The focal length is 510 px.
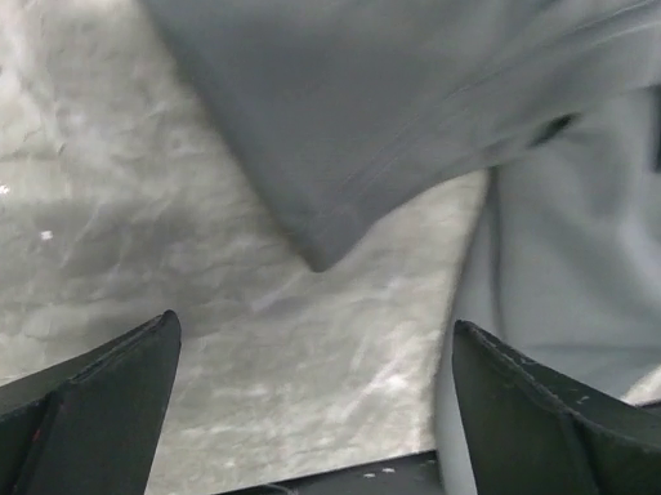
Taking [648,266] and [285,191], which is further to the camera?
[648,266]

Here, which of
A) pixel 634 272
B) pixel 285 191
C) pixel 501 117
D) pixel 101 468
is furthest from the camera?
pixel 634 272

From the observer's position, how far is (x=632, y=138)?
7.19 inches

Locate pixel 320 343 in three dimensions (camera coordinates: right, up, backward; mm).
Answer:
(-4, -37, -193)

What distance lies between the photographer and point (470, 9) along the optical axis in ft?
0.523

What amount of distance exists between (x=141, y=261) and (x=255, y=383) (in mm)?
67

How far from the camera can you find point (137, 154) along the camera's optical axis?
0.138 meters

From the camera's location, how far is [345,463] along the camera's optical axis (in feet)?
0.759

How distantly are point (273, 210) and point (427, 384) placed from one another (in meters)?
0.120

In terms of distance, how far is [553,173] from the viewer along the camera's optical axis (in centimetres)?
18.4

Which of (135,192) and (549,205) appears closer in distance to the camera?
(135,192)

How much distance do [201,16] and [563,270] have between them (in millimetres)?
159

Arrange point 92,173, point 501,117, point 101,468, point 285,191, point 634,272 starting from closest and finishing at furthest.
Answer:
point 101,468 → point 92,173 → point 285,191 → point 501,117 → point 634,272

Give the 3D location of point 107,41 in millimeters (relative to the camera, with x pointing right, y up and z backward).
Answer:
(-54, 50, -124)

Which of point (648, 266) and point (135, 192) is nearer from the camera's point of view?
point (135, 192)

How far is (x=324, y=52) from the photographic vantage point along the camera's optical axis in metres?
0.147

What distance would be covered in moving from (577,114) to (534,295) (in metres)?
0.072

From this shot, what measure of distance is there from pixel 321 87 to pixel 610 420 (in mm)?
115

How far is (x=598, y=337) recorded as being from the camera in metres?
0.222

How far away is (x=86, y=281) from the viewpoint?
14.7cm

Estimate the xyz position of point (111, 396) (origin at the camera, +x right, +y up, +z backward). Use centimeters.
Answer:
(-4.6, -3.1, -10.4)

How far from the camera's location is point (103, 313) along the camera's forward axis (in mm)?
153

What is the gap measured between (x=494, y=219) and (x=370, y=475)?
0.136 metres
